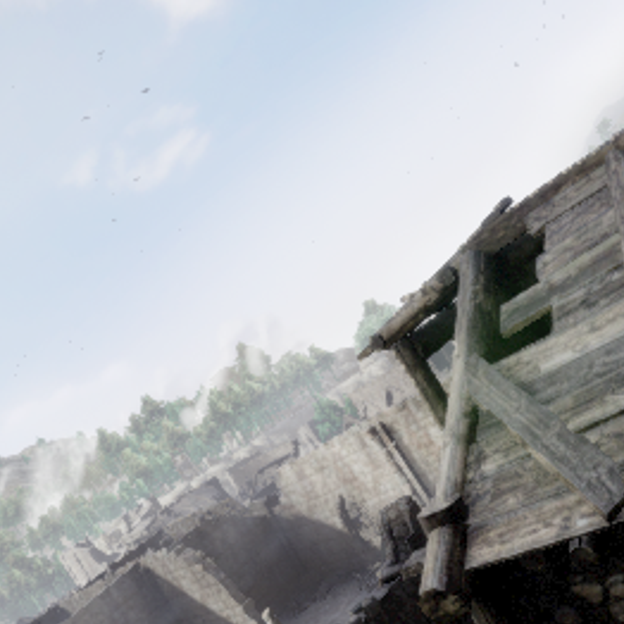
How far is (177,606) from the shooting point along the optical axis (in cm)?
3631

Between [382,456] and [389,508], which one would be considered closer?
[389,508]

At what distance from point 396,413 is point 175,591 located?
13959 mm

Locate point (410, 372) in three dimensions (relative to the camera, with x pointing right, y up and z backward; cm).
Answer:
(165, -121, -1456)

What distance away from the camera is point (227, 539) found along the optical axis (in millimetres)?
41594

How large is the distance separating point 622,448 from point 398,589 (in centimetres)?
1323

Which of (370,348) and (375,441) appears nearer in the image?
(370,348)

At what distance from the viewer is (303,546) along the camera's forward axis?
144 ft

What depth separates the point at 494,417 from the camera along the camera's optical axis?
393 inches

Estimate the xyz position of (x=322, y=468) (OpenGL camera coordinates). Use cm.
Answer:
(30, -865, -4153)

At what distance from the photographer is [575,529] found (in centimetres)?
785

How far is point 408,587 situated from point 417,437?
18.0 meters

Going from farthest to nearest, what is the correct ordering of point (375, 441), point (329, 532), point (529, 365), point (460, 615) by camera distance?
point (329, 532)
point (375, 441)
point (529, 365)
point (460, 615)

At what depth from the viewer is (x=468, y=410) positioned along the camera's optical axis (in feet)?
34.2

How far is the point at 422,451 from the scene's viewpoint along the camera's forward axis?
3819 centimetres

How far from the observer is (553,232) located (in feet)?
39.0

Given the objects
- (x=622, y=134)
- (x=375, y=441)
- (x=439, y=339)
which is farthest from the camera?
(x=375, y=441)

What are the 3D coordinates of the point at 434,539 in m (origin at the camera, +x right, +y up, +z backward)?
(1.32, -2.64, -8.93)

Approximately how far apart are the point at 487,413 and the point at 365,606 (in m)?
10.5

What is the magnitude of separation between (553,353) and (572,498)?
2313 mm

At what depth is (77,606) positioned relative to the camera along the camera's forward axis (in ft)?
135

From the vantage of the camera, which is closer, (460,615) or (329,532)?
(460,615)

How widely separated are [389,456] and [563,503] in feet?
101
